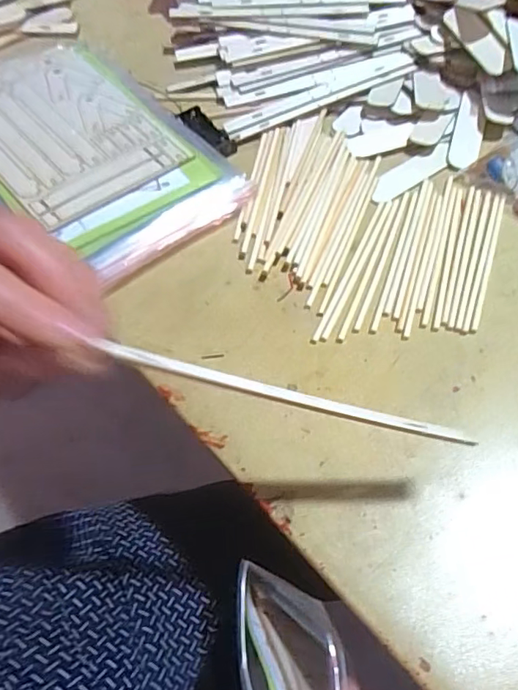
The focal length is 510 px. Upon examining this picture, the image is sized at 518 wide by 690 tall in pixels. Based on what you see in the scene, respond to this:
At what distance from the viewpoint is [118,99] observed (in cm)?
49.6

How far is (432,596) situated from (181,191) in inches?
13.92

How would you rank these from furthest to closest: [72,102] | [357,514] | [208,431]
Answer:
[72,102] > [208,431] > [357,514]

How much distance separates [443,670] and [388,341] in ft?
0.698

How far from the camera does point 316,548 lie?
0.294 metres

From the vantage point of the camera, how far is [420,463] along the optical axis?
0.309 metres

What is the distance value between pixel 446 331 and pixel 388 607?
195 mm

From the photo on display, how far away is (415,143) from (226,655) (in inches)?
20.53

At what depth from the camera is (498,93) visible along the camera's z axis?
0.453 meters

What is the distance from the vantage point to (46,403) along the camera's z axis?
3.873 feet

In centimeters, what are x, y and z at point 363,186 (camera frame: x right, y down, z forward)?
(10.0, -13.5, 44.5)

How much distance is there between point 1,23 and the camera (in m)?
0.626

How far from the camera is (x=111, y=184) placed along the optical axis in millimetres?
443

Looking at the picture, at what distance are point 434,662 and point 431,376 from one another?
179 millimetres

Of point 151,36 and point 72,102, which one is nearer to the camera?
point 72,102

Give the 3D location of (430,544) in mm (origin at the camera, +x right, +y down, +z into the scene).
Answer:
(106, 122, 282)

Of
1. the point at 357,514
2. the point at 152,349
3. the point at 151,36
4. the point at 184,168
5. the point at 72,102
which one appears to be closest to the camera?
the point at 357,514

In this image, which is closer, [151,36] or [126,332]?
[126,332]

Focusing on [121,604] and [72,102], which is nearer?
[121,604]

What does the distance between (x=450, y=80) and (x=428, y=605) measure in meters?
0.496

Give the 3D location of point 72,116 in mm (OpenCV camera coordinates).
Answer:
(-144, -187, 488)

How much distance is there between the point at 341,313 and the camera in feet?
1.239

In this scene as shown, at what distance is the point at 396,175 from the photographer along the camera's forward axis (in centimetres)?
45.0
